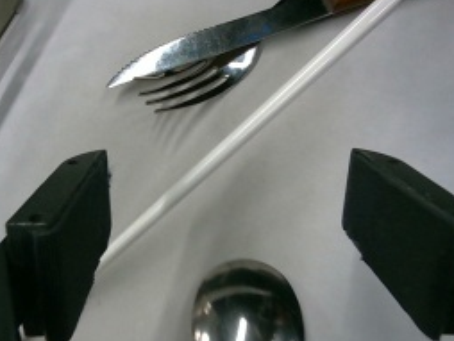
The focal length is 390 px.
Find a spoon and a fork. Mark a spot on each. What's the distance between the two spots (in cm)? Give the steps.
Spoon: at (245, 316), depth ≈ 12.8 cm
Fork: at (201, 81), depth ≈ 17.4 cm
Gap across the image ≈ 8.7 cm
Depth gap = 17.4 - 12.8 = 4.6 cm
Distance = sqrt(gap across the image^2 + depth gap^2) = sqrt(8.7^2 + 4.6^2) = 9.8 cm
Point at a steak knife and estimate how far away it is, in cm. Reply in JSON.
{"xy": [213, 40], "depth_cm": 17.6}
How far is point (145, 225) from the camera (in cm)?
15.1
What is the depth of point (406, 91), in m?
0.165
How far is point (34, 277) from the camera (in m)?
0.065
